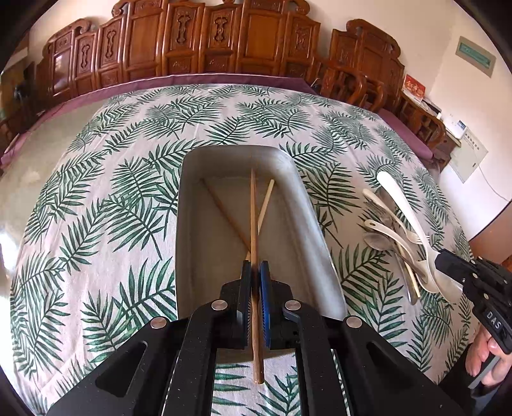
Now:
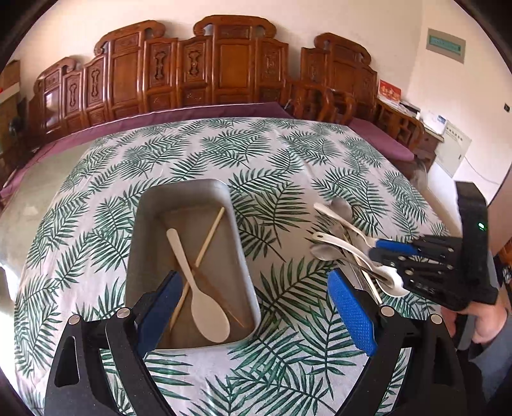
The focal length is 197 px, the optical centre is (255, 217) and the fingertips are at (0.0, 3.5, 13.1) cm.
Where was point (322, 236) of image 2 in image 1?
[374, 225]
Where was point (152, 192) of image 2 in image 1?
[196, 153]
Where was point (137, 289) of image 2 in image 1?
[185, 275]
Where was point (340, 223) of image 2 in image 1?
[388, 213]
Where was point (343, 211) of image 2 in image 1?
[389, 202]
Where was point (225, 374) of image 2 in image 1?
[286, 373]
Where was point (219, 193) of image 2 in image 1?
[276, 163]
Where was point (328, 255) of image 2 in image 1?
[380, 244]
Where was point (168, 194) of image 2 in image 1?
[214, 157]
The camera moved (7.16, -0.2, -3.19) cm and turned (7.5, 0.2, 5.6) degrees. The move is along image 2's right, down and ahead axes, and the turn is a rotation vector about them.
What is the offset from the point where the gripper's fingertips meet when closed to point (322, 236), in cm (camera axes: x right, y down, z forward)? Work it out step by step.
In image 1: (374, 225)
Lens distortion: too large to triangulate
Depth ≈ 27.1 cm
Right of the camera ≈ 9.6 cm
Down from the camera ≈ 2.7 cm
Offset = (right, down, depth) − fingertips = (9.6, 2.7, 27.1) − (0.0, 3.5, 13.1) = (9.6, -0.8, 14.0) cm
Between the fingers? no
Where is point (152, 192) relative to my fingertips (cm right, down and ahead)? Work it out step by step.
In image 1: (196, 153)
Lens distortion: too large to triangulate
Depth ≈ 24.3 cm
Right of the camera ≈ -14.2 cm
Down from the camera ≈ -3.4 cm
Offset = (right, down, depth) − fingertips = (-14.2, -3.4, 24.3) − (0.0, 3.5, 13.1) = (-14.2, -6.9, 11.2) cm
Between the fingers? no
